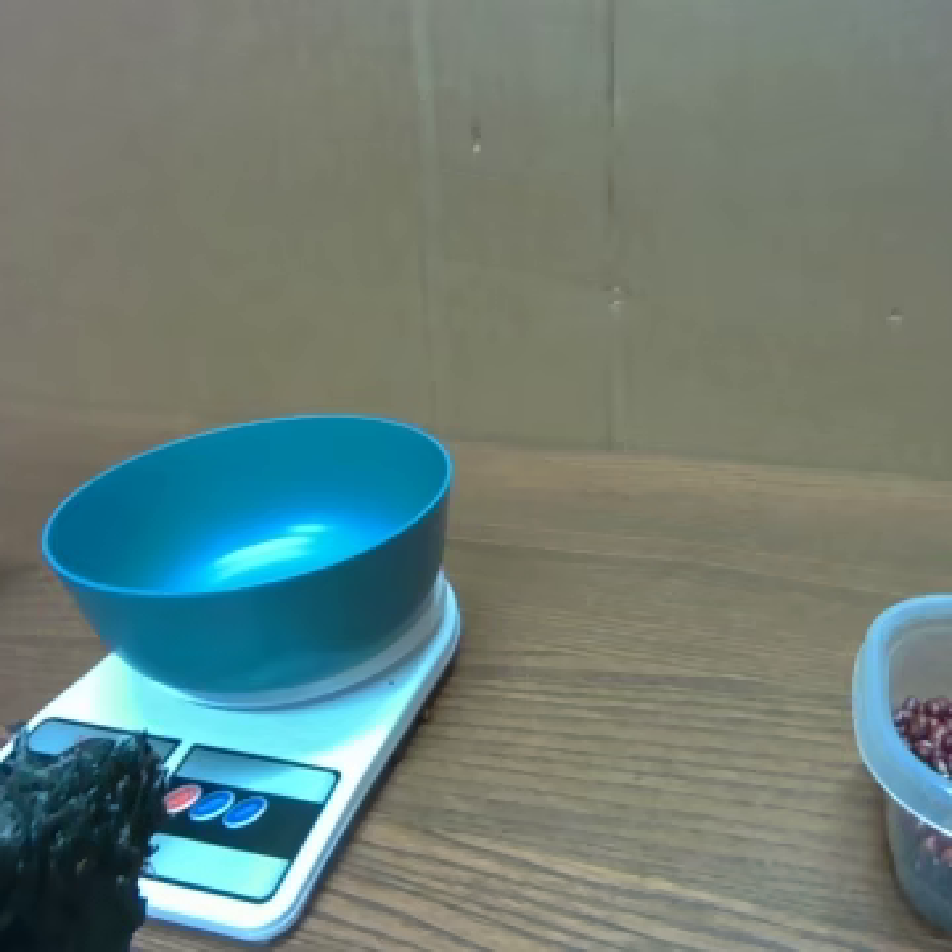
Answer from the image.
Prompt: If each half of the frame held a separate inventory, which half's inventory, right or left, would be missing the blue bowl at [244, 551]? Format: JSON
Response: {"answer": "right"}

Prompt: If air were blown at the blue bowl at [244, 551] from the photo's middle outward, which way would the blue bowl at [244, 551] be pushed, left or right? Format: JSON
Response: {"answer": "left"}

